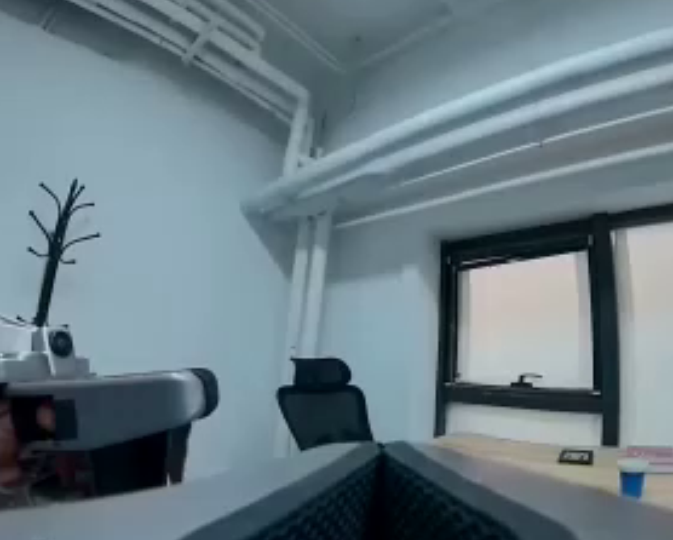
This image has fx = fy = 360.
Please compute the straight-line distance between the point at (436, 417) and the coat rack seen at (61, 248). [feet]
7.1
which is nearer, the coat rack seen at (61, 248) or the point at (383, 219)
coat rack seen at (61, 248)
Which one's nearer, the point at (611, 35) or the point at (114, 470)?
point at (114, 470)
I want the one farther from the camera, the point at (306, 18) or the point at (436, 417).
point at (306, 18)
